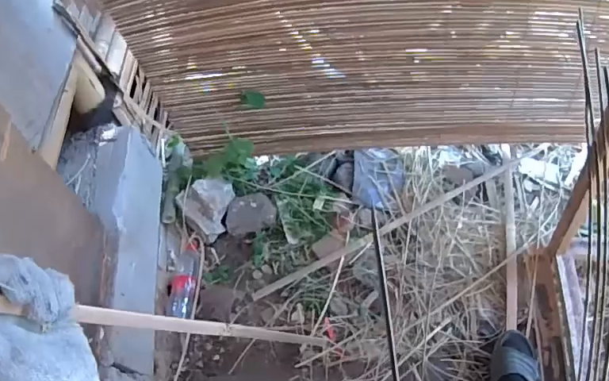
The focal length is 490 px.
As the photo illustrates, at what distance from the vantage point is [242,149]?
4.071 feet

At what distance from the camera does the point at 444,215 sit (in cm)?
121.8

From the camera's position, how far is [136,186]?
111.0 centimetres

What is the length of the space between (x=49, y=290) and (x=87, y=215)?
676 millimetres

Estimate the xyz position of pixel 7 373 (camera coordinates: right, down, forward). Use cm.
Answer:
(-17.9, 10.1, 23.7)

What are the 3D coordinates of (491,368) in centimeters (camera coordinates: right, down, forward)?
(41.8, 37.2, 96.7)

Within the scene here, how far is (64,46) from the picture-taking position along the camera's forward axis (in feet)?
3.036

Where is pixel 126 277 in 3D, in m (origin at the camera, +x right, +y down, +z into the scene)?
(-0.372, 0.172, 0.962)

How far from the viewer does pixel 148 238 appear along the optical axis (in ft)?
3.641

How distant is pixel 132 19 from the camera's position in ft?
4.437

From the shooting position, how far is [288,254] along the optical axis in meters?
1.183

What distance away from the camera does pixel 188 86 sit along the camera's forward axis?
57.45 inches

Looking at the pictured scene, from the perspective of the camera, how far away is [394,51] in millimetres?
1525
